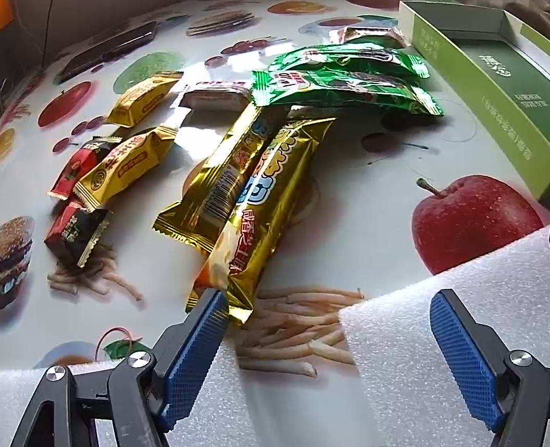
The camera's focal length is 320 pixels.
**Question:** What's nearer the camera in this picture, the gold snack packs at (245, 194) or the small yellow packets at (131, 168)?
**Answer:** The gold snack packs

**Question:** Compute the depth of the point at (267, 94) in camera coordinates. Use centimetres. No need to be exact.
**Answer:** 19cm

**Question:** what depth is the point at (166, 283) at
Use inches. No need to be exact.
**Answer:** 6in

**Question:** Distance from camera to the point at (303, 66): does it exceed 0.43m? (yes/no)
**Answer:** No

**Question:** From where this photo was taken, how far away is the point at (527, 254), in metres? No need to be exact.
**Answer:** 0.12m

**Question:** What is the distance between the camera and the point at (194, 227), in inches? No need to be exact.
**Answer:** 6in

